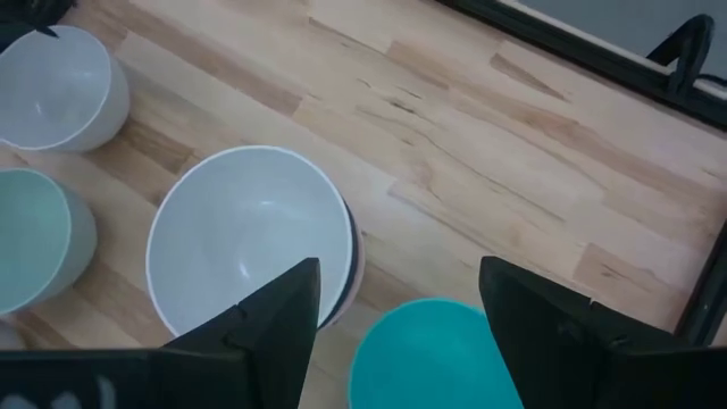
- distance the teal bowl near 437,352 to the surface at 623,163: 29 cm
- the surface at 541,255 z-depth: 39 cm
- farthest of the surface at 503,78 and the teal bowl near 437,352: the surface at 503,78
